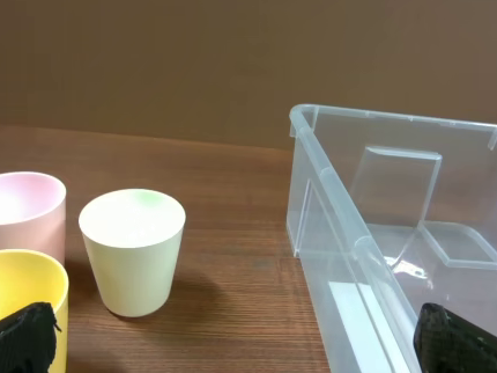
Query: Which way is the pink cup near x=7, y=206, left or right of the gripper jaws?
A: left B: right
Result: A: left
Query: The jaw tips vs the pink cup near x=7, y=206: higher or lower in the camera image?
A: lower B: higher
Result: A: lower
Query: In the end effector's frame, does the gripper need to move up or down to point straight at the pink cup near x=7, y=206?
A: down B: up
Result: A: down
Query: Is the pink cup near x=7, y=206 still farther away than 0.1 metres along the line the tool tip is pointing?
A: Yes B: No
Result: A: Yes
